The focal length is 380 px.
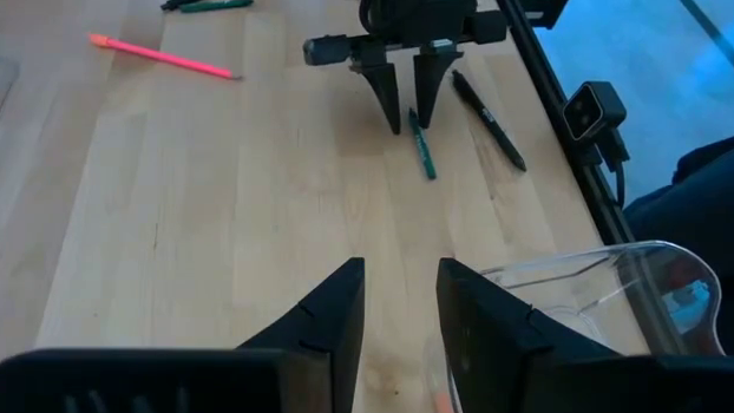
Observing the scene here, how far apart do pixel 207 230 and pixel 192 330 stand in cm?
8.6

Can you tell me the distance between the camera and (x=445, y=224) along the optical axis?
1.151 feet

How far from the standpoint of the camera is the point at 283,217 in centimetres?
34.4

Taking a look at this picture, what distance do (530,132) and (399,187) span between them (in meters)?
0.165

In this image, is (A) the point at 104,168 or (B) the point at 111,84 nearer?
(A) the point at 104,168

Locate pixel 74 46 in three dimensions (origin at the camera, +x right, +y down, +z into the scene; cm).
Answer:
(-33.2, -18.2, 43.4)

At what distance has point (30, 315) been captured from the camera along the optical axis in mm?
290

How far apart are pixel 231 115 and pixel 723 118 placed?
213.3 cm

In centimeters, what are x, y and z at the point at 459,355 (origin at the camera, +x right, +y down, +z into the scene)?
(2.1, 3.4, 8.6)

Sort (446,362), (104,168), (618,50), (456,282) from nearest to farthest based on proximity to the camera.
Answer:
(456,282) → (446,362) → (104,168) → (618,50)

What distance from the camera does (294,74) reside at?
0.432 metres

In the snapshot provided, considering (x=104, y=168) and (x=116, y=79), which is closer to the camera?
(x=104, y=168)

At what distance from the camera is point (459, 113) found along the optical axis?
0.419m

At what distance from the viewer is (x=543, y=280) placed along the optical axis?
331 mm

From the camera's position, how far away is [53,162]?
1.175 ft

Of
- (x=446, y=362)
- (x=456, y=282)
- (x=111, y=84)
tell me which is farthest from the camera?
(x=111, y=84)

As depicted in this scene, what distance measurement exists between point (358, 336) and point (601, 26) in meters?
2.401

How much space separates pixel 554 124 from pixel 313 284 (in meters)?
0.314

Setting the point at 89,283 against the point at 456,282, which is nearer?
the point at 456,282

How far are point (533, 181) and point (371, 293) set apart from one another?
202 mm

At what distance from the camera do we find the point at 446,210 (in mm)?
358

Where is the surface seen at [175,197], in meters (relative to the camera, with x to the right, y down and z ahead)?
(-0.175, -0.008, 0.347)

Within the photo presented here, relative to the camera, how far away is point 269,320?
30.0cm
